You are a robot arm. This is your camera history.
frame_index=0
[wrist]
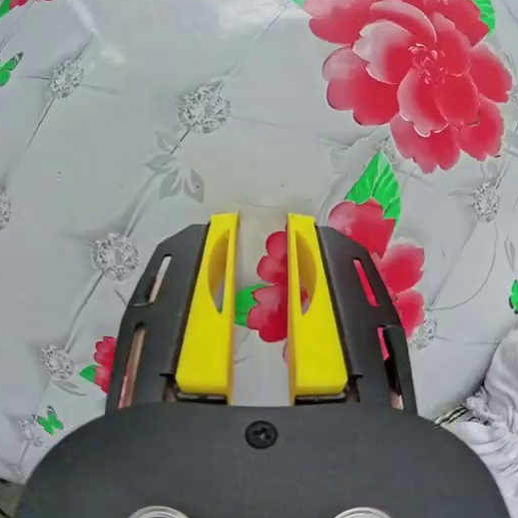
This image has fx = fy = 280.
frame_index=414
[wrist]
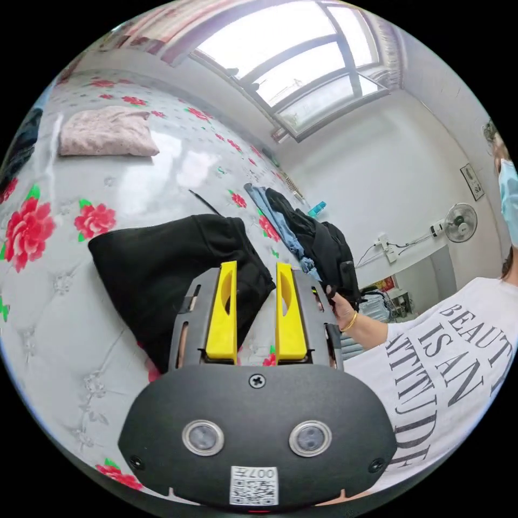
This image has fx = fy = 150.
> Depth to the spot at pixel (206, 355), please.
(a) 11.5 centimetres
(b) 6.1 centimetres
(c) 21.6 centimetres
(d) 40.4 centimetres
(b) 6.1 centimetres
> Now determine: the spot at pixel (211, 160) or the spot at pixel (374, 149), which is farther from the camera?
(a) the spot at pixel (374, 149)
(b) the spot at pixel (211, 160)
(a) the spot at pixel (374, 149)
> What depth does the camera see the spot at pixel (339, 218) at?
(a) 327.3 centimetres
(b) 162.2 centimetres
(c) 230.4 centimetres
(b) 162.2 centimetres
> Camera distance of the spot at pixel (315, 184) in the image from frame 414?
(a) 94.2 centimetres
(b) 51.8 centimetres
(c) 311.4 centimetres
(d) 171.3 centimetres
(d) 171.3 centimetres
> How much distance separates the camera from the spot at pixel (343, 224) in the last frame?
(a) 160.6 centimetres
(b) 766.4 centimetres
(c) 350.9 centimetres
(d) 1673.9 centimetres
(a) 160.6 centimetres
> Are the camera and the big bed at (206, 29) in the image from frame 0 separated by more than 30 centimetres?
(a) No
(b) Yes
(a) No
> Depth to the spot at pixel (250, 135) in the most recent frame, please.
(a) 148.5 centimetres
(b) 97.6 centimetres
(a) 148.5 centimetres
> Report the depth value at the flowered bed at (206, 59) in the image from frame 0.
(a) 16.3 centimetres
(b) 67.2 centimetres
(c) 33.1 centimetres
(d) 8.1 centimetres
(a) 16.3 centimetres
